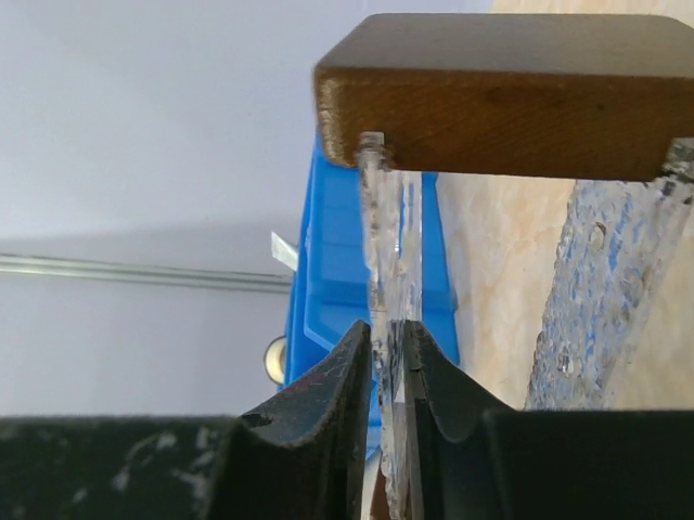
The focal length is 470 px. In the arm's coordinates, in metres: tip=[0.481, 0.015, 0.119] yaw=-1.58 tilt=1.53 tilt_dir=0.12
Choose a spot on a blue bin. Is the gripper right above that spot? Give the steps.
Blue bin: pixel (332, 275)
Where the gripper would land: (648, 357)
Gap right in the picture ≈ -0.160 m
Gap up in the picture ≈ 0.111 m
Picture right, in the arm's axes = (cos(yaw), sin(yaw)) = (cos(-1.58), sin(-1.58)) = (-0.009, -1.000)
Picture up, in the arm's axes = (-sin(yaw), cos(yaw)) = (1.000, -0.009)
Move = gap right × picture right + gap up × picture up = -0.160 × (-0.009, -1.000) + 0.111 × (1.000, -0.009) = (0.112, 0.159) m
New position = tip + move = (0.481, 0.015) + (0.112, 0.159) = (0.593, 0.174) m
Length of the move = √(0.112² + 0.159²) = 0.194 m
Lined up (within 0.02 m)? 0.194 ≥ 0.02, so no
